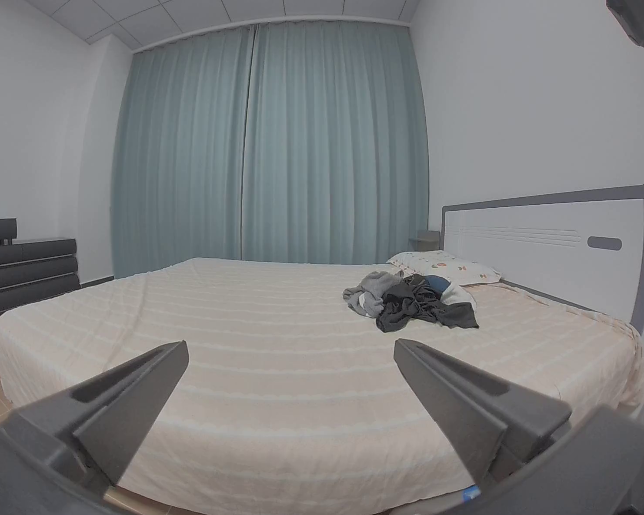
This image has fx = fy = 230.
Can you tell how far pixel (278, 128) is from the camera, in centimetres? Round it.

178 cm.

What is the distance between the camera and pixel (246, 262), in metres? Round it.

1.58 m.

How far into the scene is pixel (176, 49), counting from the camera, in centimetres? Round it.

157 cm.

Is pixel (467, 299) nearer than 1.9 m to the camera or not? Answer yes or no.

Yes.

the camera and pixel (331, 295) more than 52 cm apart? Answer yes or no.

Yes.

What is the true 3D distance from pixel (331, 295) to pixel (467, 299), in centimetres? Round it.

53 cm.

